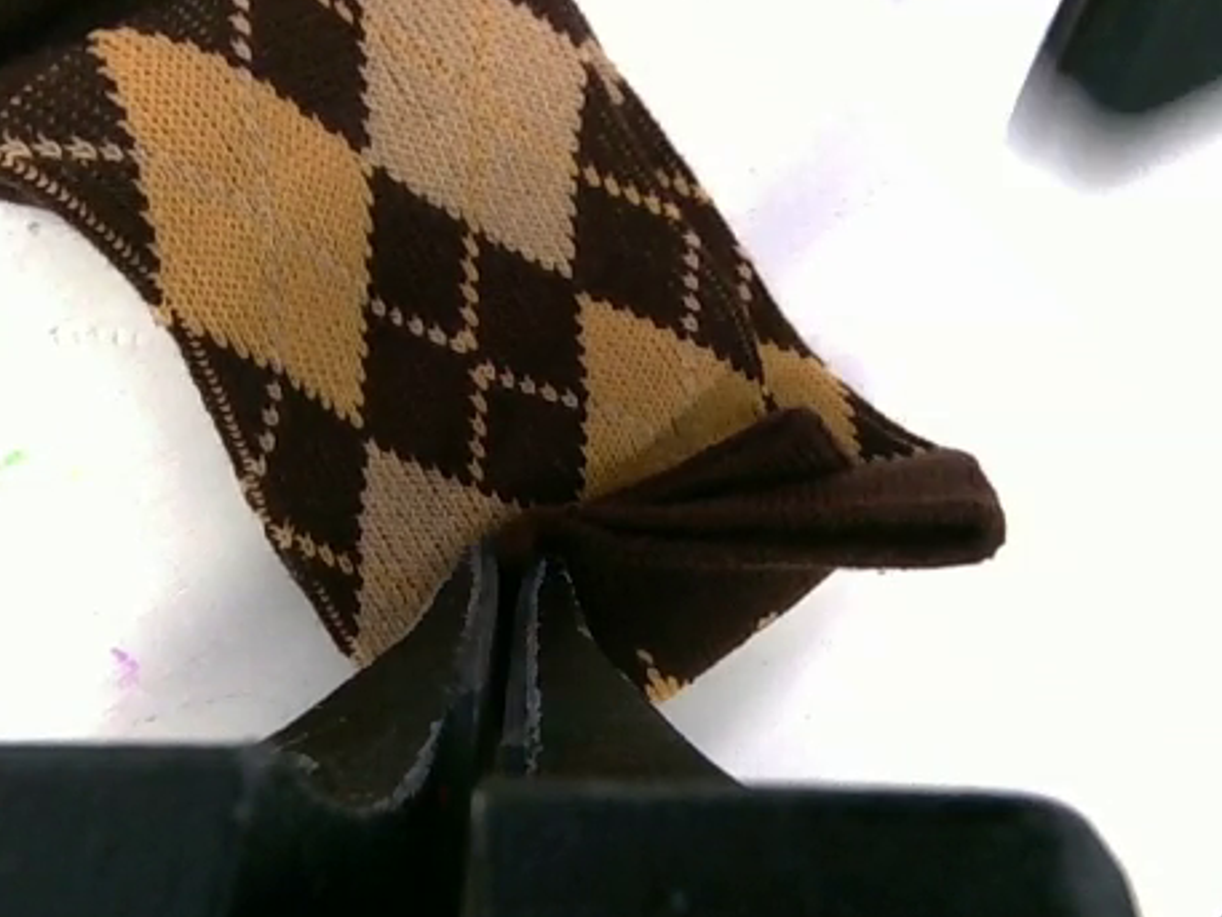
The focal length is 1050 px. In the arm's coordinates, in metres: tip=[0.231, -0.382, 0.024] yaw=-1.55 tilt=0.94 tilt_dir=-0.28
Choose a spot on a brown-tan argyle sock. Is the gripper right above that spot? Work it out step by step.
Brown-tan argyle sock: pixel (271, 41)
Going straight down, the gripper lands at: (493, 565)
Error right in the picture ≈ -0.036 m
Error up in the picture ≈ 0.069 m
Picture right, in the arm's axes = (cos(yaw), sin(yaw)) = (cos(-1.55), sin(-1.55)) = (0.021, -1.000)
Picture up, in the arm's axes = (-sin(yaw), cos(yaw)) = (1.000, 0.021)
Move = error right × picture right + error up × picture up = -0.036 × (0.021, -1.000) + 0.069 × (1.000, 0.021) = (0.068, 0.037) m
Target = tip + move = (0.231, -0.382) + (0.068, 0.037) = (0.299, -0.345) m
Distance to move = √(0.068² + 0.037²) = 0.077 m
Lined up (within 0.02 m)? 0.077 ≥ 0.02, so no
